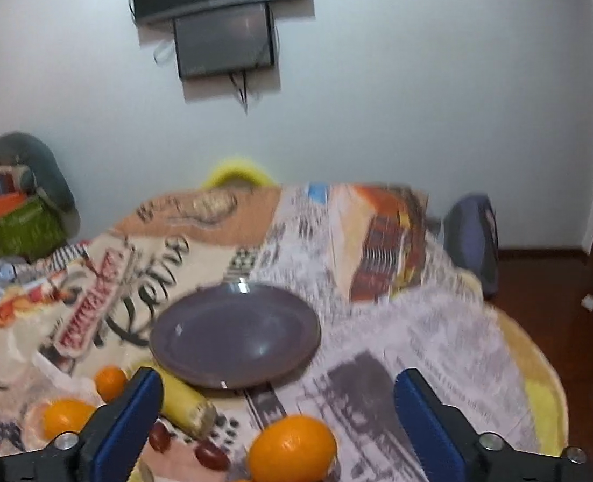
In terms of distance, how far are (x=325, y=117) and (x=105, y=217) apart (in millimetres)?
1173

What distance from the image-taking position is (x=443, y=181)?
144.7 centimetres

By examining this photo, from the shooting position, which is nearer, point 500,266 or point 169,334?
point 169,334

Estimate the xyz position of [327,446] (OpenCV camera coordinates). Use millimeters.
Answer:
(23, 137, 193)

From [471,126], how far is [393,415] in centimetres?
146.9

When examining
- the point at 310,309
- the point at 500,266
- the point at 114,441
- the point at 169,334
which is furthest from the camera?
the point at 500,266

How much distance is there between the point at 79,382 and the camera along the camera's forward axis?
29.5 cm

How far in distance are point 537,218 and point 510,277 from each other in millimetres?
400

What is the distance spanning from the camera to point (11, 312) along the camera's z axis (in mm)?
357

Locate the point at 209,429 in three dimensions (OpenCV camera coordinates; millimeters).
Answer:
(-74, 159, 245)

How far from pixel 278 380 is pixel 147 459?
149 millimetres

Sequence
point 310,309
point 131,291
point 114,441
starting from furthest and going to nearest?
point 131,291
point 310,309
point 114,441

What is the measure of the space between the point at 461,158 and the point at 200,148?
1.186 meters

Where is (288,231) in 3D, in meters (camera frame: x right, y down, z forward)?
(-0.014, -0.017, 0.595)

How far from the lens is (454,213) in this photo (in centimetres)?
138.3

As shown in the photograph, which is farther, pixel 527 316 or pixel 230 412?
pixel 527 316

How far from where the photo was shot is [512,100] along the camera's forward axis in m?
1.256

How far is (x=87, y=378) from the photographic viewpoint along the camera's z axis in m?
0.300

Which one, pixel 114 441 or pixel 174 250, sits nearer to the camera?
pixel 114 441

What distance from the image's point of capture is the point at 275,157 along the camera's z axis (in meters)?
1.418

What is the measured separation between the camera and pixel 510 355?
31.6 cm

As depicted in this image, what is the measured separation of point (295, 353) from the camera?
0.326 meters

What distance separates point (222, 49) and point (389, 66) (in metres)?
0.681
